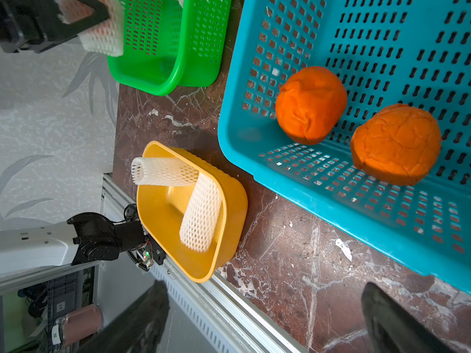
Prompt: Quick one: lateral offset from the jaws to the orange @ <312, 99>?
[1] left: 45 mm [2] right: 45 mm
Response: 2

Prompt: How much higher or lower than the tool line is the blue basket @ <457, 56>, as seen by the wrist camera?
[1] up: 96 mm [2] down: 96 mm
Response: 1

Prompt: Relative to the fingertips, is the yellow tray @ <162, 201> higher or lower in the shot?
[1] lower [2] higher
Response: 2

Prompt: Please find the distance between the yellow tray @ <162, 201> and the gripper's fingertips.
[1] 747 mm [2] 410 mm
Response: 2

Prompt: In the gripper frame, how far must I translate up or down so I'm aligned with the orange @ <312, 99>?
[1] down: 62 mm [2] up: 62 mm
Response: 2

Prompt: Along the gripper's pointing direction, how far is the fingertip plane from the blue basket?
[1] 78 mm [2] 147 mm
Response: 2

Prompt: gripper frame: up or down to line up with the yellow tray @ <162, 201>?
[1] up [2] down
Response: 2

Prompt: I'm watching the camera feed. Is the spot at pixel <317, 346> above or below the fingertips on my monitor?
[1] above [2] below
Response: 2

